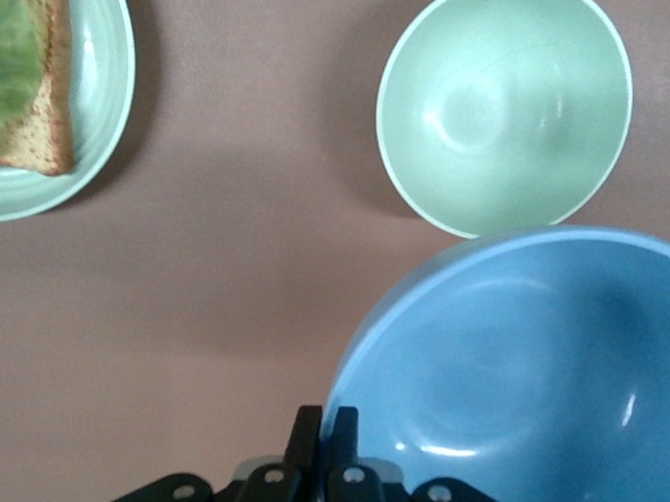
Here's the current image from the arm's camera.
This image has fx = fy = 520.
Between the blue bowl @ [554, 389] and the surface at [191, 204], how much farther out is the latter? About 0.147 m
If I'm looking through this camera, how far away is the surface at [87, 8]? About 0.293 m
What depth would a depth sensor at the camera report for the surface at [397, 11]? About 0.300 m
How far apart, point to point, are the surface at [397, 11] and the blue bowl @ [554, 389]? About 0.226 m
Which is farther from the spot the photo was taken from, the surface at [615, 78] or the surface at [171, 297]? The surface at [171, 297]
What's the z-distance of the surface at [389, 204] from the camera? About 0.336 m
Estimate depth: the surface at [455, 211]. About 0.297 m
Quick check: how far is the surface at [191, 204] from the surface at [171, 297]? About 0.066 m
